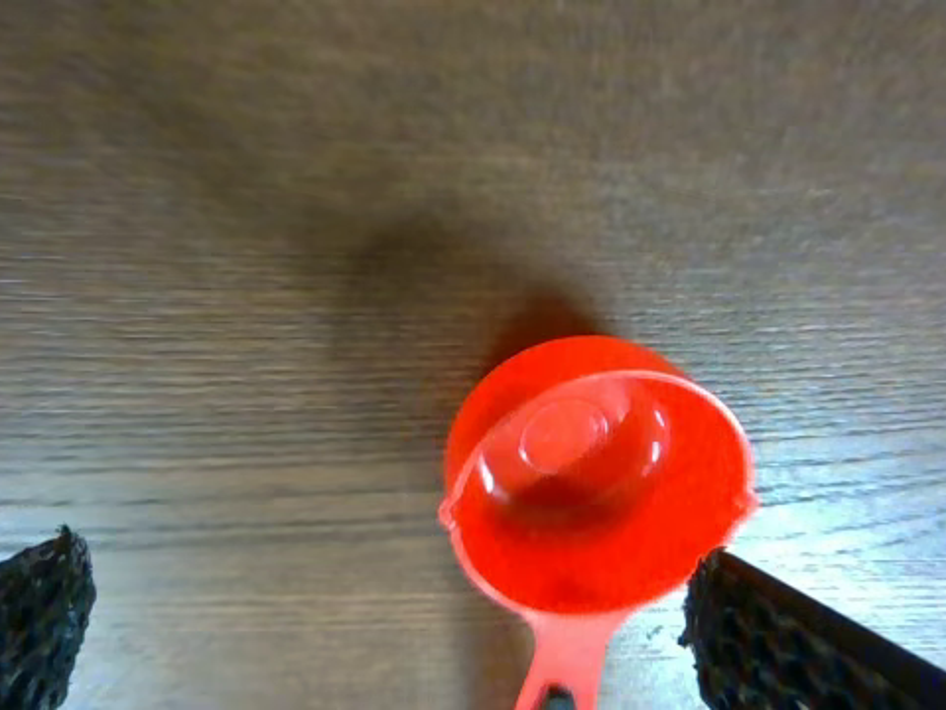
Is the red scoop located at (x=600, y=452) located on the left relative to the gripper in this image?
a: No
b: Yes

a: No

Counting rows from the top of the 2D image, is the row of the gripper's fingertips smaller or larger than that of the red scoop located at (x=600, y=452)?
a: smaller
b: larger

b: larger

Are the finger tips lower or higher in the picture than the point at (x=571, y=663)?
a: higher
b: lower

a: higher

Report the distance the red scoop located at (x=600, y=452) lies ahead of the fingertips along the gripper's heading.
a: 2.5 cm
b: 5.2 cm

b: 5.2 cm

